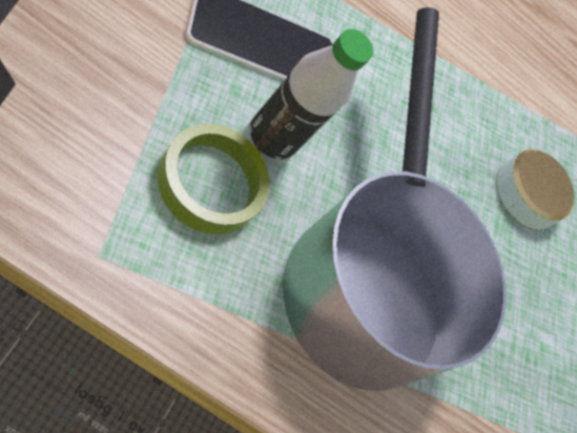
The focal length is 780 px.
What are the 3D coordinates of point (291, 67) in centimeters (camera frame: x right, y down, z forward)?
(0.3, -14.7, 77.3)

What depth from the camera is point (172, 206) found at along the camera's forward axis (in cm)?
65.4

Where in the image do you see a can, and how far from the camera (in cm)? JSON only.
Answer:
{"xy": [535, 189], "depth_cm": 82.5}

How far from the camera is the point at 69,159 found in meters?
0.639

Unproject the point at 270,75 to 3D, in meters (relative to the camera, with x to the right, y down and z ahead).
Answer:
(-0.017, -0.138, 0.764)

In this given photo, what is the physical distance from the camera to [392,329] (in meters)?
0.711

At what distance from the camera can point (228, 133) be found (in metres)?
0.689

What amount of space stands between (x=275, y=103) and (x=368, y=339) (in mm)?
215

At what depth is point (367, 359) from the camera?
61.7 centimetres

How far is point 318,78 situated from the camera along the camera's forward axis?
0.619 meters

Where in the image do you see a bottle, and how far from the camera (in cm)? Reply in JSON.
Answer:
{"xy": [308, 98], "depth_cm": 63.1}

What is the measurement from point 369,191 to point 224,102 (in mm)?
163

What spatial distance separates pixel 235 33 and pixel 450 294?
32.4cm

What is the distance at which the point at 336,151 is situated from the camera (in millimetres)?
768

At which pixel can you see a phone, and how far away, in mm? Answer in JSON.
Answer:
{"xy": [249, 34], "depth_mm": 766}

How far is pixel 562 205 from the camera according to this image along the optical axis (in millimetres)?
834
